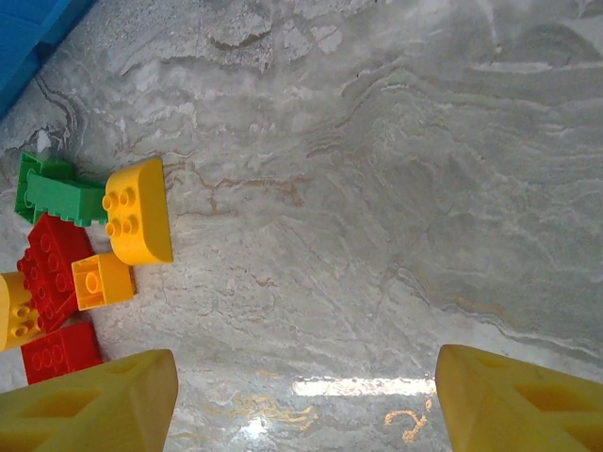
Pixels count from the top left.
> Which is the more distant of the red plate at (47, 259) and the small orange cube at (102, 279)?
red plate
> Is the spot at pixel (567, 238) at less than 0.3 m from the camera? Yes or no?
Yes
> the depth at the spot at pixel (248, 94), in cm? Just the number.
18.8
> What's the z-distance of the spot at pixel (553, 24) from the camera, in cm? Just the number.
12.2
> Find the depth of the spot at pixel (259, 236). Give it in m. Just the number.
0.188
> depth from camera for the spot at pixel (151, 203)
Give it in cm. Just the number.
21.3
